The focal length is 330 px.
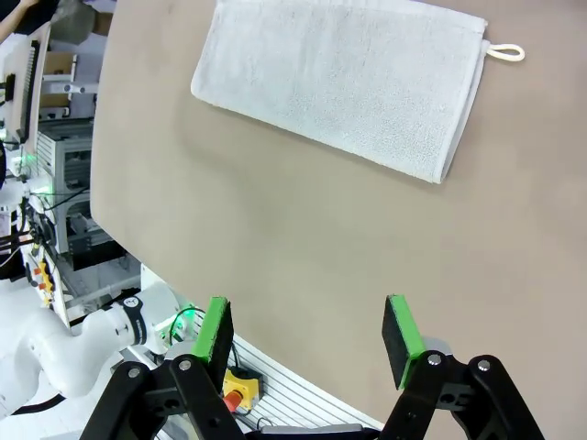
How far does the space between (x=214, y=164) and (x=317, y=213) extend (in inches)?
7.10

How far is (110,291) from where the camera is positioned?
198.0cm

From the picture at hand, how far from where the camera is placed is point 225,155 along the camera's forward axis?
0.455m

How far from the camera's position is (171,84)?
49.3 centimetres

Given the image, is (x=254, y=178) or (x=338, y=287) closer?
(x=338, y=287)

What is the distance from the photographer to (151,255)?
0.610 m

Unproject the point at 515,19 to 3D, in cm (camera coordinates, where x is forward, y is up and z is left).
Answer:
(22.5, 20.1, -21.4)

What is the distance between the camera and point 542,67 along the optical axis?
8.82 inches

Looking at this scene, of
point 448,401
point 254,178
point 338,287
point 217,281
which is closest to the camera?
point 448,401

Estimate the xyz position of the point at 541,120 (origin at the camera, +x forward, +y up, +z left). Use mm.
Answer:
(237, 99, -230)

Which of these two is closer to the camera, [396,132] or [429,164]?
[429,164]

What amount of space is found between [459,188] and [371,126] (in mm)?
111

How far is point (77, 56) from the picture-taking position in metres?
2.566

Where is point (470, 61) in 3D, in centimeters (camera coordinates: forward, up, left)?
(25.7, 15.6, -16.7)

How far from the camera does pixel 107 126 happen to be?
63.4 cm

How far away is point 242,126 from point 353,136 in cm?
16.1

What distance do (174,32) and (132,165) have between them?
26.9 centimetres

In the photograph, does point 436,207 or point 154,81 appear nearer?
point 436,207

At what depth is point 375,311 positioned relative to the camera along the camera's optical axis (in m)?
0.372

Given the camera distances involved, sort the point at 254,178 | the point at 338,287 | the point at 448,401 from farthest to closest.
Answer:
the point at 254,178, the point at 338,287, the point at 448,401

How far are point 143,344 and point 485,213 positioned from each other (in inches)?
31.53

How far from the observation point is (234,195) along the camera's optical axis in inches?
18.01

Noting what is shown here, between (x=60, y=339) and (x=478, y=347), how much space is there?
744 millimetres
